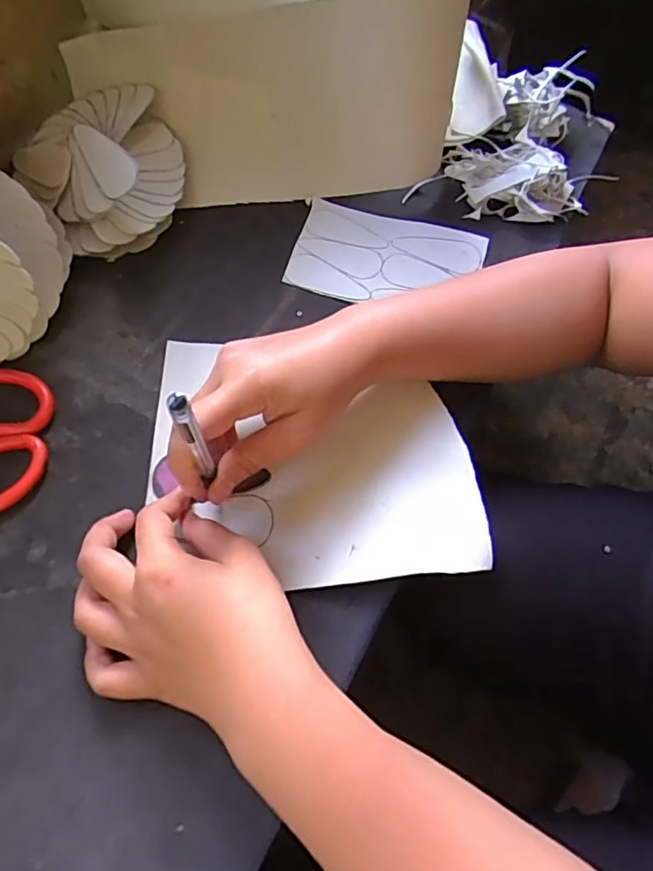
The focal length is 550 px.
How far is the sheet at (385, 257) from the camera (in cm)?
44.3
